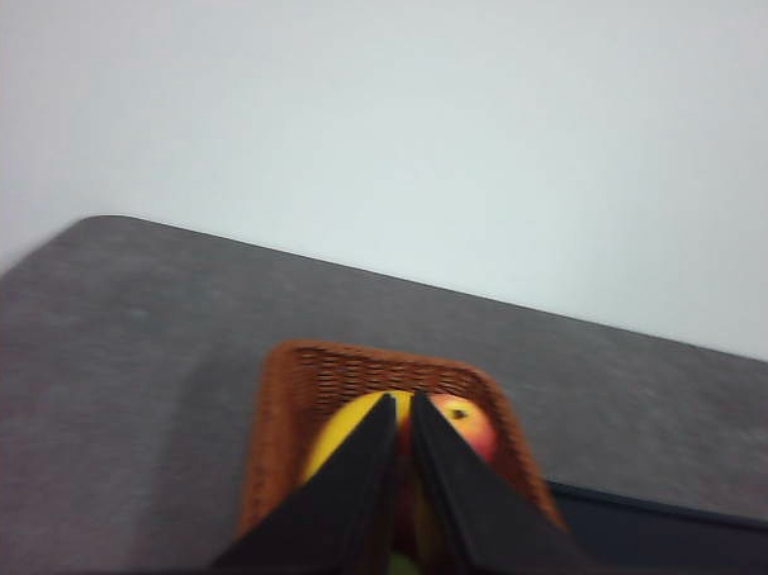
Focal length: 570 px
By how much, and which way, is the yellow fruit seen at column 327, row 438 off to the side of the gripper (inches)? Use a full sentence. Compared with the fingertips, the yellow fruit seen at column 327, row 438 sits off to the side by 2.1in to the left.
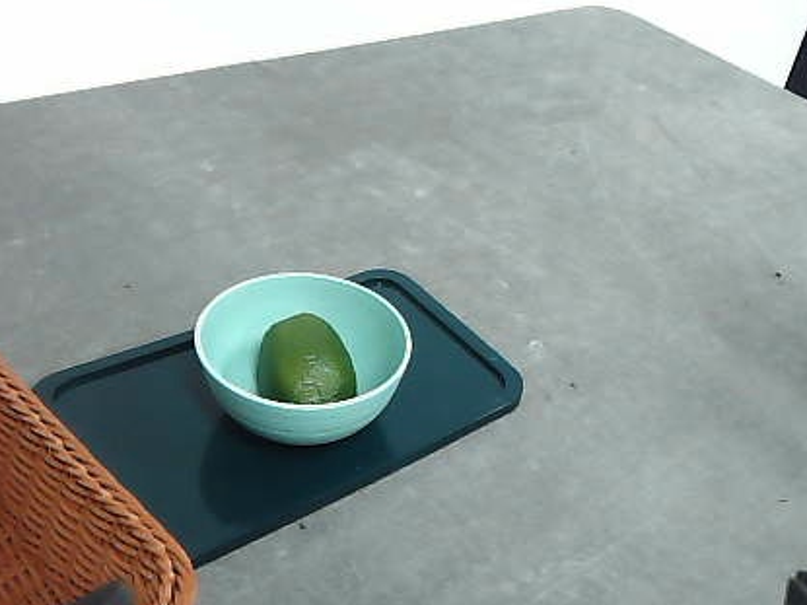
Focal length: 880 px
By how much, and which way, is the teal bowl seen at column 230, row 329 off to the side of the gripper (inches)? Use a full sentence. Compared with the fingertips, the teal bowl seen at column 230, row 329 sits off to the side by 5.5in to the left.
